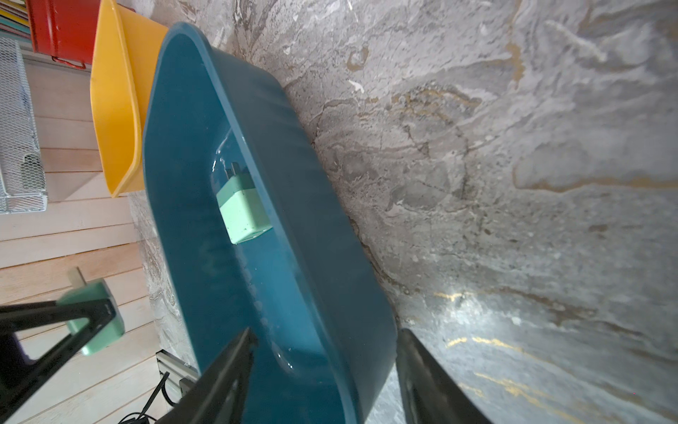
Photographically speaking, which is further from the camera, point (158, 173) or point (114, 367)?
point (114, 367)

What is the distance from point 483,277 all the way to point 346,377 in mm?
75

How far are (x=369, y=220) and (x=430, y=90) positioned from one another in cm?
7.2

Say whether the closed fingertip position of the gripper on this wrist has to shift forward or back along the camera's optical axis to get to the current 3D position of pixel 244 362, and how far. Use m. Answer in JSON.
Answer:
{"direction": "back", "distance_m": 0.017}

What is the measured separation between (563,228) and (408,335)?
0.072m

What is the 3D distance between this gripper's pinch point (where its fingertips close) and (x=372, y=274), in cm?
5.6

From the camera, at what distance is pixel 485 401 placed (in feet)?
0.386

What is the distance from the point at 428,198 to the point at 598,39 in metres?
0.075

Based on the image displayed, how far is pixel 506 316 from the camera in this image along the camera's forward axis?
10.7 centimetres

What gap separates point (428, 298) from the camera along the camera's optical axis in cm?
12.9

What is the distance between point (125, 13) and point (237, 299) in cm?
28.2

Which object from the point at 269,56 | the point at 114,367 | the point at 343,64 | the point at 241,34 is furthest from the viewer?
the point at 114,367

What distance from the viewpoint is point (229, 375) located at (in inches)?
2.73

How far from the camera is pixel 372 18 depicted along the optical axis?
0.129 meters

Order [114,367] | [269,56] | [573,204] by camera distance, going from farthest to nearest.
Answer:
1. [114,367]
2. [269,56]
3. [573,204]

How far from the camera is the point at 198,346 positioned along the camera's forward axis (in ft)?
0.677

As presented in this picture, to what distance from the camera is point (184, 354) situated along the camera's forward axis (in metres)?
0.446

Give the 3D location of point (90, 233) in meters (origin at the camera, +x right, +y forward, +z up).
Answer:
(-0.563, 0.565, -0.055)

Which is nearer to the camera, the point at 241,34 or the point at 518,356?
the point at 518,356

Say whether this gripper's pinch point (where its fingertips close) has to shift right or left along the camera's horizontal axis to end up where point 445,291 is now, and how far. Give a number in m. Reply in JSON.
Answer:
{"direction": "right", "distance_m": 0.061}

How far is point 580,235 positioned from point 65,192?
0.838 m

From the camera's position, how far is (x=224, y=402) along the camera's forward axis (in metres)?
0.064

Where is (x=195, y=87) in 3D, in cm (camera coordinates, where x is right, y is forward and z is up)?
(-10.1, 18.3, 8.8)

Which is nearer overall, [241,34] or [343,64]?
[343,64]

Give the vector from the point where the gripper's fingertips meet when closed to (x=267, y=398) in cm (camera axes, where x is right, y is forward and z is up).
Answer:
(-4.8, 9.4, -9.0)

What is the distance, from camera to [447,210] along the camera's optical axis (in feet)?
0.385

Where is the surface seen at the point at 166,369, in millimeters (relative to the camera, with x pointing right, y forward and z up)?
(-375, 553, -349)
